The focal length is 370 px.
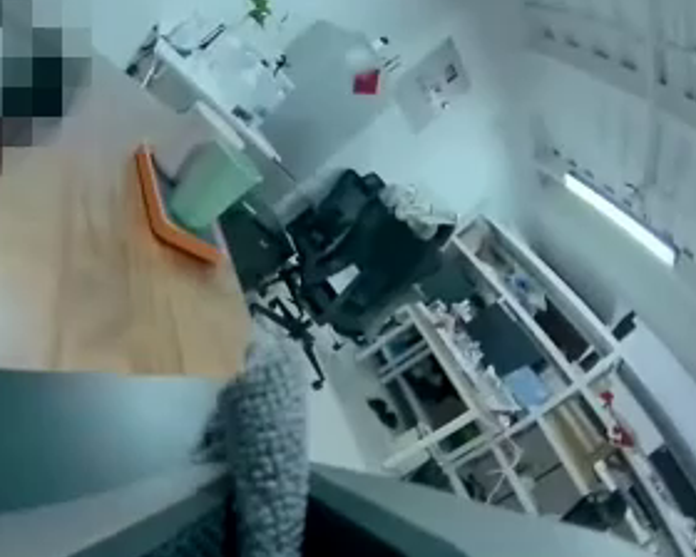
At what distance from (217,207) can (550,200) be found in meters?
3.96

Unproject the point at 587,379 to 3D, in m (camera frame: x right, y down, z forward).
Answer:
(1.828, 0.749, 2.636)

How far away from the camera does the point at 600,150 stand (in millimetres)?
2702

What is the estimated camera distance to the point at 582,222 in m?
3.38

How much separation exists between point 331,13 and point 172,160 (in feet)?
7.25

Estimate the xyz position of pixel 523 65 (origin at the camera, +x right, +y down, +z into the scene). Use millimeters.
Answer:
(1466, -1680, 2723)

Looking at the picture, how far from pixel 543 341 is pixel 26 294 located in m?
3.24

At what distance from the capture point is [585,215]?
333.3cm

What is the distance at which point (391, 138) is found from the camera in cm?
268.7

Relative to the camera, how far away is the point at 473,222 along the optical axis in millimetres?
3532

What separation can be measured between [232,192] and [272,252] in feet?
5.55

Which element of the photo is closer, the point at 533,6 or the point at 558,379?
the point at 533,6

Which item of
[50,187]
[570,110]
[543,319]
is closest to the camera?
[50,187]

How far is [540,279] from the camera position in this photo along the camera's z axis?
3.24 m

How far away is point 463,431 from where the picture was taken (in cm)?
276.7

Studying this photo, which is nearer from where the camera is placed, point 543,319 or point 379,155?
point 379,155

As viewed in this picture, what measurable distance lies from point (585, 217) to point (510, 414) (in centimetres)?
203.2

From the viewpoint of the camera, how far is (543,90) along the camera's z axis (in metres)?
2.77

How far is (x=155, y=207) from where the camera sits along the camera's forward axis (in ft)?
1.15

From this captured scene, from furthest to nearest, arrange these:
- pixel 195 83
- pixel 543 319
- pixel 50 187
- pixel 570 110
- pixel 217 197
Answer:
pixel 543 319
pixel 570 110
pixel 195 83
pixel 217 197
pixel 50 187

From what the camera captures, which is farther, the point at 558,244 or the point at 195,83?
the point at 558,244

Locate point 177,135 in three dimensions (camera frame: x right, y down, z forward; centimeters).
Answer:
(-20.5, -17.9, 41.0)

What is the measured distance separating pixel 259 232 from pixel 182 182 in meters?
1.61
